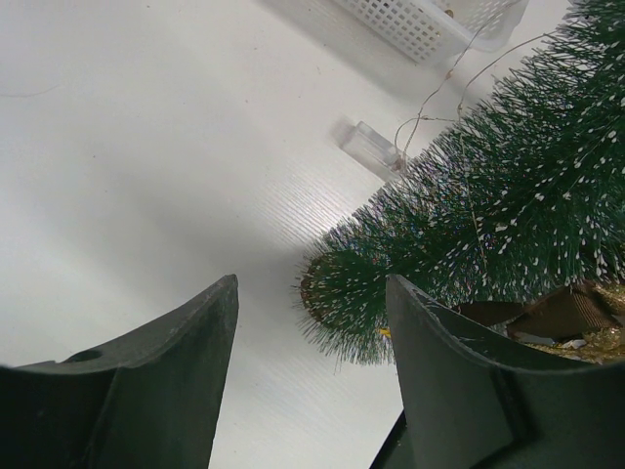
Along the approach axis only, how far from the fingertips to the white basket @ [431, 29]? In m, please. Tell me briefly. 0.345m more.
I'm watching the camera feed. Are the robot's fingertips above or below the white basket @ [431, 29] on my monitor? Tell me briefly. In the shot, the robot's fingertips are below the white basket @ [431, 29].
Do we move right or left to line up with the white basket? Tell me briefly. Confirmed: right.
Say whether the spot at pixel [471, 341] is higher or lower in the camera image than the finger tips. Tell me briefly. In the camera image, the spot at pixel [471, 341] appears lower than the finger tips.
